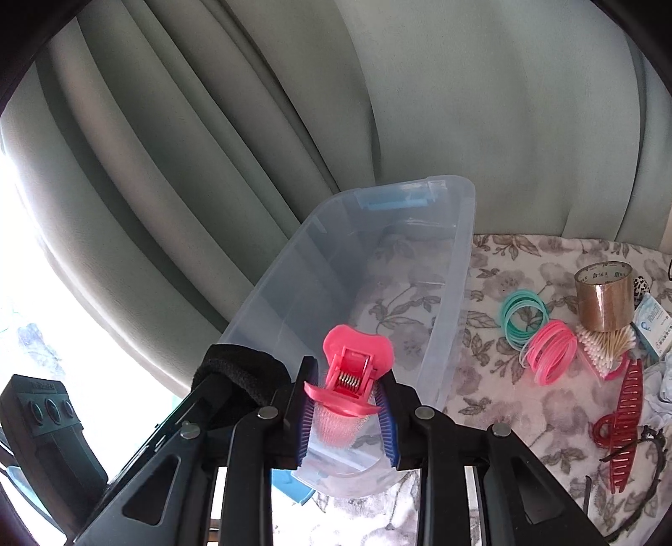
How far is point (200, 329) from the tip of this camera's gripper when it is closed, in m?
0.177

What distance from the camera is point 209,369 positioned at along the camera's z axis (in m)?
0.117

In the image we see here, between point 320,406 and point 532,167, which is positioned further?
point 532,167

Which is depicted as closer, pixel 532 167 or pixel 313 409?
pixel 313 409

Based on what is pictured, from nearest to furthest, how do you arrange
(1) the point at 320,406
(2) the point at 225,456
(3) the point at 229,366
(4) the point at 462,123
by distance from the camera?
1. (2) the point at 225,456
2. (1) the point at 320,406
3. (3) the point at 229,366
4. (4) the point at 462,123

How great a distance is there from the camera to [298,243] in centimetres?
30.4

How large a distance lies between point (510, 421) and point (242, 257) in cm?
35.8

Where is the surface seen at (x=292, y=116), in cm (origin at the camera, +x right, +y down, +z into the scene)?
(-7.0, -25.7, 30.1)

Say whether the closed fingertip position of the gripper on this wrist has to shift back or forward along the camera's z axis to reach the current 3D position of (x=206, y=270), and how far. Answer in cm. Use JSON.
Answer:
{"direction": "forward", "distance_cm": 10.0}

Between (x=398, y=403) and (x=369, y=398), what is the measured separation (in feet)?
0.050

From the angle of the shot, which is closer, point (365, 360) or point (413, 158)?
point (365, 360)

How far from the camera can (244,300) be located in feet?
0.878

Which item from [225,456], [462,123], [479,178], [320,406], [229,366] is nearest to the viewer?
[225,456]

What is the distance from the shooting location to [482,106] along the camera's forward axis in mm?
198

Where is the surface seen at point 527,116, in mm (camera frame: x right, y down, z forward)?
(218, -210, 185)

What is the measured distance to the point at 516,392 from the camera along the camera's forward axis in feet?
0.716

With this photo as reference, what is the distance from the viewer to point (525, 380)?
0.221 meters

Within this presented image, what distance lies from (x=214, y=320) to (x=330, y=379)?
210 mm

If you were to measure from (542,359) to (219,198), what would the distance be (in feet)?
1.248

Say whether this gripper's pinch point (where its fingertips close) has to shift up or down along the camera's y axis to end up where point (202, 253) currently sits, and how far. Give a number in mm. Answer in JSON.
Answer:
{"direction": "up", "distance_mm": 77}

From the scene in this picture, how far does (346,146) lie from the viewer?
0.324m

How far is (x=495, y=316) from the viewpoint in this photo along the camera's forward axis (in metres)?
0.288

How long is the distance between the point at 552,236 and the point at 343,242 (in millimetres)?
331

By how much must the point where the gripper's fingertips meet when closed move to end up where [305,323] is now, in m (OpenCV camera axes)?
(-0.044, -0.003, 0.185)

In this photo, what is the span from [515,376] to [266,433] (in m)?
0.273

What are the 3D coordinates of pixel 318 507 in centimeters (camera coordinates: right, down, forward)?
(-2.6, 24.7, 22.6)

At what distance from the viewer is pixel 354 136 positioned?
30.8cm
